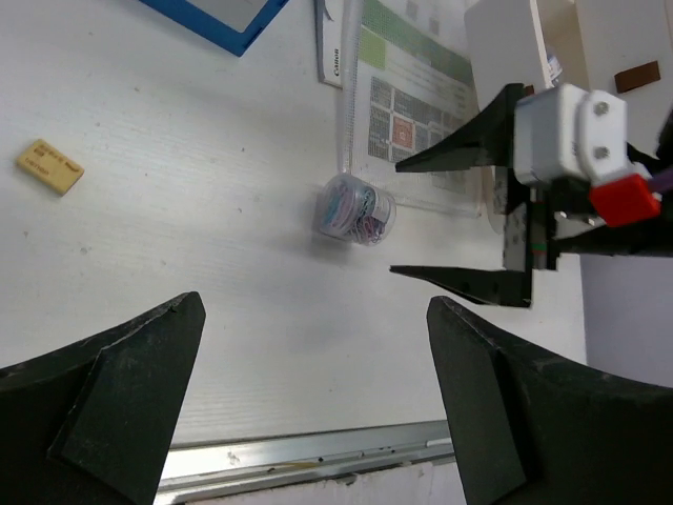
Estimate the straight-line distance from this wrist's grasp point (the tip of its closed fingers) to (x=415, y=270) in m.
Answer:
0.17

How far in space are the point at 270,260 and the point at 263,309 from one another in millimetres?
44

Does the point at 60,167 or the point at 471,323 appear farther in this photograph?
the point at 60,167

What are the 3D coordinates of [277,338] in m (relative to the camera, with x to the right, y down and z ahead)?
(-0.045, 0.072, 0.365)

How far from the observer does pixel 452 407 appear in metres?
0.12

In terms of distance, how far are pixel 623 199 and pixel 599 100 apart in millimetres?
44

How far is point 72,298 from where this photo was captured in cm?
27.7

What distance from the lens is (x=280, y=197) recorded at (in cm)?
38.3

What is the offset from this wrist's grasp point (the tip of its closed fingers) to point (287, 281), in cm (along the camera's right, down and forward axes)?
(-3.2, 0.6, 22.8)

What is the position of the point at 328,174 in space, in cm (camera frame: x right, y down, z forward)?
(0.0, -8.4, 41.9)

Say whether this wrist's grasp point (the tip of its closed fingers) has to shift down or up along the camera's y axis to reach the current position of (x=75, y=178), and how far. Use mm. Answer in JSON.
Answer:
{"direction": "up", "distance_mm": 70}

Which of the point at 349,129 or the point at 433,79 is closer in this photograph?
the point at 349,129

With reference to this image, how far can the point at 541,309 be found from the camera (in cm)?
63.6

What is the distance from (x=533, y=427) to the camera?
0.238 feet

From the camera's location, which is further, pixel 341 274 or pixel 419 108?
pixel 419 108

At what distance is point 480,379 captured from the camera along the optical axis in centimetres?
9.8

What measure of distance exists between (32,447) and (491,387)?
8.8 cm

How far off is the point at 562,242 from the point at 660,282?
2.023 feet

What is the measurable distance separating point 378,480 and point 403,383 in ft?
0.32

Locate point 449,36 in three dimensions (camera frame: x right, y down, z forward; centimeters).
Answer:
(16.9, -30.7, 57.1)

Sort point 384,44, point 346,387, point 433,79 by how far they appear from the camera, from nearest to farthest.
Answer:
1. point 346,387
2. point 384,44
3. point 433,79

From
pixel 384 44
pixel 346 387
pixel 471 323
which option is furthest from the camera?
pixel 384 44

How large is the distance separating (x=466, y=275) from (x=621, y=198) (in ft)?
0.38

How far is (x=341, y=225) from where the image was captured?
0.37m

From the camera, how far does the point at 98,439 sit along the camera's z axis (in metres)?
0.09

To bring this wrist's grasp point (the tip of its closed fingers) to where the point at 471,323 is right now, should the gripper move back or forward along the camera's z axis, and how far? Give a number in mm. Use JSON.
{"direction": "back", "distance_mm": 39}

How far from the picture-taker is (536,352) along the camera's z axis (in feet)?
0.30
